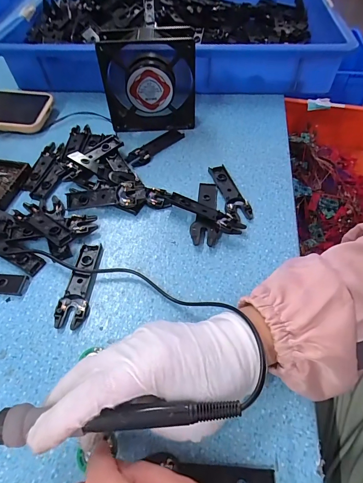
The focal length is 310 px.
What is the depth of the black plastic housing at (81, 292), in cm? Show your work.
Opposite edges: (90, 245), (70, 329)
Real size ≈ 8.4 cm
Size in pixels = sqrt((90 - 70)^2 + (329 - 245)^2) = 86 px
Distance from the camera = focal length * real size / size in pixels = 310 * 8.4 / 86 = 30.3 cm
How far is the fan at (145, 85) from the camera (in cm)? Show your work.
Opposite edges: (147, 27), (147, 131)
Real size ≈ 14.2 cm
Size in pixels = 131 - 27 = 104 px
Distance from the camera = focal length * real size / size in pixels = 310 * 14.2 / 104 = 42.3 cm
